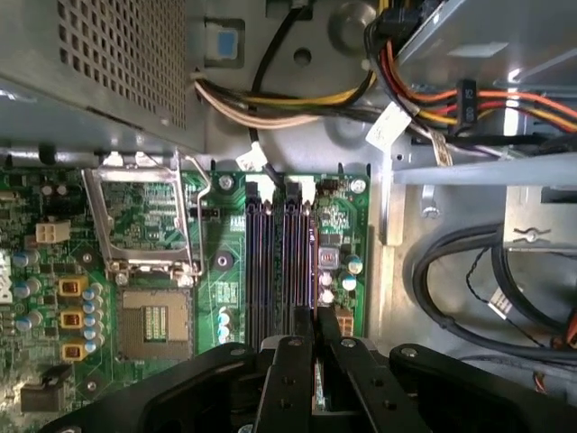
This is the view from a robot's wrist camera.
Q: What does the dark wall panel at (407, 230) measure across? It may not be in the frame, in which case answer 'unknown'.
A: unknown
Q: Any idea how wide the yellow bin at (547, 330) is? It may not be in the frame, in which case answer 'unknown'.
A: unknown
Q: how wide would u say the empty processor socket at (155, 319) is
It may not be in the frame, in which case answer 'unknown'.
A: 3.8 cm
